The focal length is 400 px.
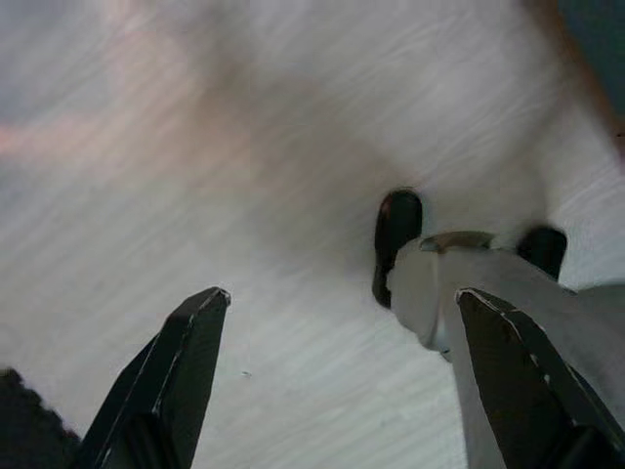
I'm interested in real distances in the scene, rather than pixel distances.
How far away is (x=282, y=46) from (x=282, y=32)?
0.74 inches

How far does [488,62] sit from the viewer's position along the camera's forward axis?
0.56 meters

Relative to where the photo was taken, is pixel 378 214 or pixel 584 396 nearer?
pixel 584 396

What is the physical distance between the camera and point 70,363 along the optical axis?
2.215 feet

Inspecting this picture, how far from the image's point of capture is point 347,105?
580 millimetres

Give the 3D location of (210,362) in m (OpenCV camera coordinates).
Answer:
(-0.025, 0.032, 0.097)

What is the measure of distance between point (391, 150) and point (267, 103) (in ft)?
0.64

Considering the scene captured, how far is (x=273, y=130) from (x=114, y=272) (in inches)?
13.97

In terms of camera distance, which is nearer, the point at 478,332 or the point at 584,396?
the point at 584,396

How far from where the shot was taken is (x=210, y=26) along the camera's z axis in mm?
580

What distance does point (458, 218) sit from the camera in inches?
23.14

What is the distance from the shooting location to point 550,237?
1.867 ft

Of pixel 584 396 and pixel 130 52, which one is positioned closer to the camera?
pixel 584 396

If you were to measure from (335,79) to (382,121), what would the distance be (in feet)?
0.30

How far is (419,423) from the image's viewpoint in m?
0.70

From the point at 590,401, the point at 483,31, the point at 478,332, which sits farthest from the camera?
the point at 483,31

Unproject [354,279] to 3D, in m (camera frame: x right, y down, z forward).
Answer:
(0.067, 0.078, 0.648)

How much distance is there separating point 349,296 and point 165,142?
1.242ft

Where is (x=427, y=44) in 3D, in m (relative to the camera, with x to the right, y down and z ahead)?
(0.160, -0.265, 0.560)

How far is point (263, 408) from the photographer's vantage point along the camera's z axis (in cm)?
68.6

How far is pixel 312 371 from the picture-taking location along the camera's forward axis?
2.242 ft

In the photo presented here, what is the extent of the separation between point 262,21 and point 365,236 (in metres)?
0.35

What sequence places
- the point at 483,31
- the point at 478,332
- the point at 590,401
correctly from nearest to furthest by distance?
1. the point at 590,401
2. the point at 478,332
3. the point at 483,31
